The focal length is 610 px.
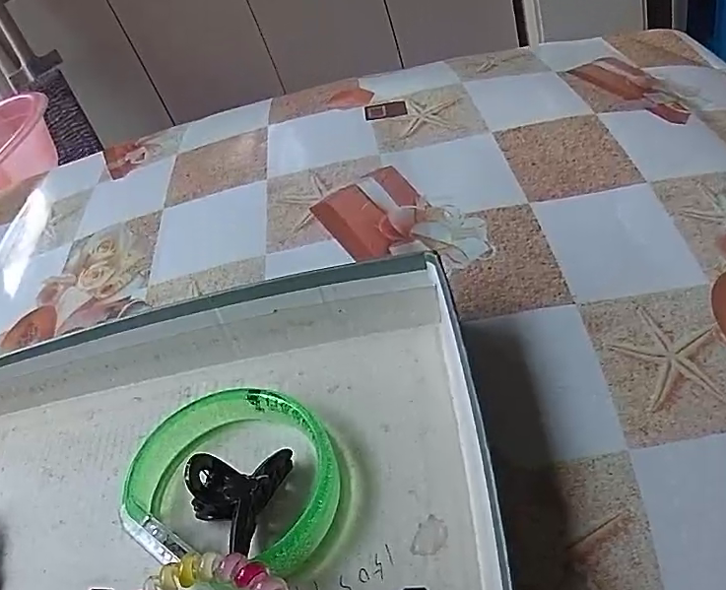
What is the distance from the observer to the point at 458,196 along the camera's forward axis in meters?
0.293

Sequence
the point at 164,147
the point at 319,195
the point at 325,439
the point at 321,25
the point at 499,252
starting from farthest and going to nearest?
the point at 321,25 > the point at 164,147 > the point at 319,195 > the point at 499,252 > the point at 325,439

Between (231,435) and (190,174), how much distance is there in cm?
20.7

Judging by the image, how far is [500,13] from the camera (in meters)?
1.306

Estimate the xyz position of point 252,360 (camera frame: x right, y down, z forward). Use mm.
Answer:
(-44, 26, 240)

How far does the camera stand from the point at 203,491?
0.177 meters

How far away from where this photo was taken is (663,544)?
6.27 inches

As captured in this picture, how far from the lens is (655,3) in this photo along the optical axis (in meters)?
1.134

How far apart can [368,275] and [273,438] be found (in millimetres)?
68

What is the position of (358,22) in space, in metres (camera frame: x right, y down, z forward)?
(0.014, -0.642, 1.316)

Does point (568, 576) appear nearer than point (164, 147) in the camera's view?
Yes

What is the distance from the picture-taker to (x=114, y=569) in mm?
182

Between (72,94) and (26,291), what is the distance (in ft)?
3.725

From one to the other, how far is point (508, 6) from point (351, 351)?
4.360 ft

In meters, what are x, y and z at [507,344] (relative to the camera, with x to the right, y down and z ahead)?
(0.055, 0.017, 0.224)

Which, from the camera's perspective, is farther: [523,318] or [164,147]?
[164,147]

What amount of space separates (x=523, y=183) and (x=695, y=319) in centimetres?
10.9

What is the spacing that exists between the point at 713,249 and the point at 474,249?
0.110 metres

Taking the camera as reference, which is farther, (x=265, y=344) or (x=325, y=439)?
(x=265, y=344)

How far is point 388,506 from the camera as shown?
184mm

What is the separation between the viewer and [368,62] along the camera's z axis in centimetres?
139.6

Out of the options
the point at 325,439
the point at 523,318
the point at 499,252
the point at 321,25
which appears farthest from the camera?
the point at 321,25

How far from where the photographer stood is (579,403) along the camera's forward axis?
20.1 cm
